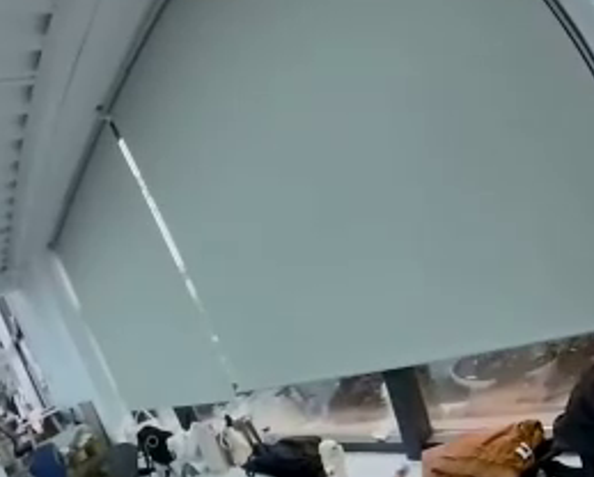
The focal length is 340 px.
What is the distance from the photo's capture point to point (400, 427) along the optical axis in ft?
4.06

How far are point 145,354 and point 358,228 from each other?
1.80 metres

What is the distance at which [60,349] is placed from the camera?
113.01 inches

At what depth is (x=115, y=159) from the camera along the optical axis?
2.00 m

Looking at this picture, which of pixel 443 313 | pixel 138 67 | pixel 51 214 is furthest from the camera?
pixel 51 214

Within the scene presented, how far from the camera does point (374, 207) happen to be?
119.1 centimetres

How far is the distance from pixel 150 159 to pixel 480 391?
6.207 ft

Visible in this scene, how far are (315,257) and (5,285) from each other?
3.86 metres

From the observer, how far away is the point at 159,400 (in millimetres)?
2220

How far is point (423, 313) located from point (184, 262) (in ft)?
3.89

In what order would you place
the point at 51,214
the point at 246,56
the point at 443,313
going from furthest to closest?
the point at 51,214
the point at 246,56
the point at 443,313

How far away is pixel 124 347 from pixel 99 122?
166.6cm

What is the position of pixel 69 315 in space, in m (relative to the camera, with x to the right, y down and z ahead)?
(-2.118, 0.615, 2.770)

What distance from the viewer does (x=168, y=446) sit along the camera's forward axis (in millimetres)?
1854

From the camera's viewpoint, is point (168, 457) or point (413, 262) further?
point (168, 457)

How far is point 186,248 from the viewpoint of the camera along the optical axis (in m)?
1.76

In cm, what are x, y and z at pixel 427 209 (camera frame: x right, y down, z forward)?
(38.1, -9.4, 110.2)

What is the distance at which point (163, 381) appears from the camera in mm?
2126

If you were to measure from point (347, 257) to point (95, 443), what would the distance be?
9.219ft

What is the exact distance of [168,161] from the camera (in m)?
1.73

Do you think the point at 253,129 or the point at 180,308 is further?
the point at 180,308

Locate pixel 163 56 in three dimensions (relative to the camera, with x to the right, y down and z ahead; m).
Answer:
(-0.552, -0.900, 1.611)

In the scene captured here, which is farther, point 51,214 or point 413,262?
point 51,214
